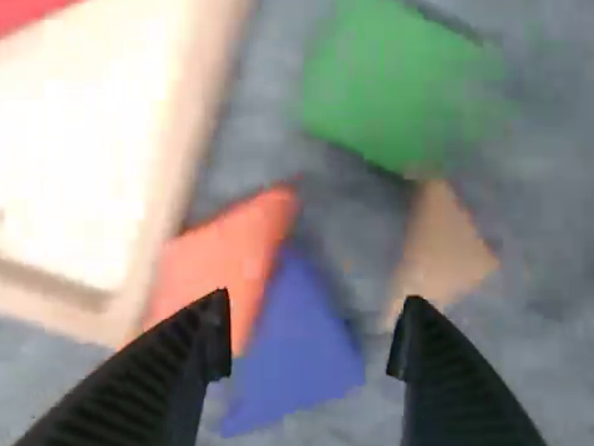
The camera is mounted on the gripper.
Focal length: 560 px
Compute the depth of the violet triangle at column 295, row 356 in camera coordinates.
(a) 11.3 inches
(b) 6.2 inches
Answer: (b)
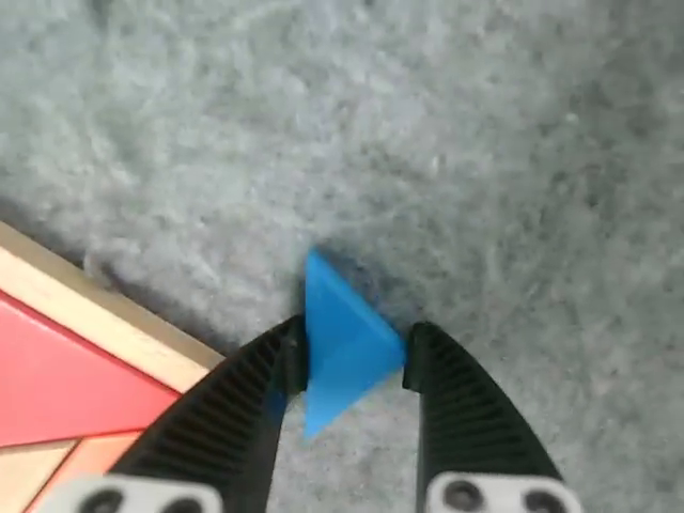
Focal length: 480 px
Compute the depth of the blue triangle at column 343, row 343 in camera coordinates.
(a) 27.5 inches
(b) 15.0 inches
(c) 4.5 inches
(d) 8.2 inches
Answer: (c)
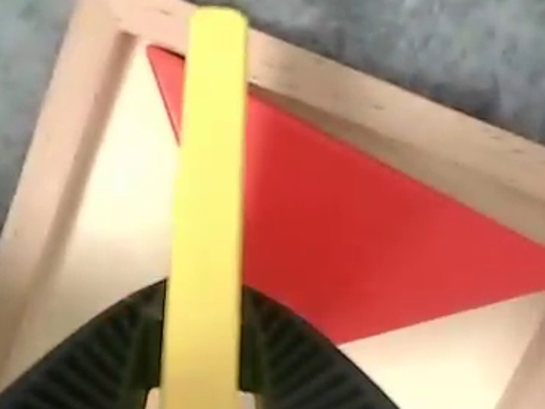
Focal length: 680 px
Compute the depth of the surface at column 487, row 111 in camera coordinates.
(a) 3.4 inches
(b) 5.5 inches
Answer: (b)
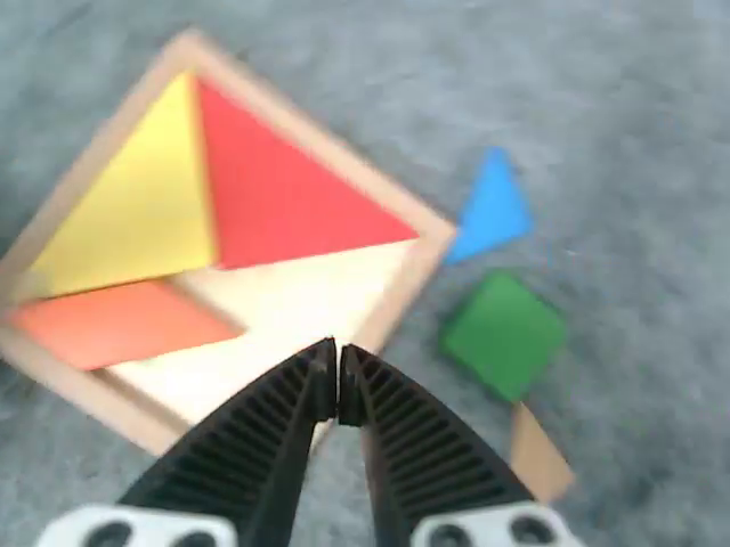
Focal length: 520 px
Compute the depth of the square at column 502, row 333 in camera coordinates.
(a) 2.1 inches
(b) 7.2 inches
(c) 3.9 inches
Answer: (b)
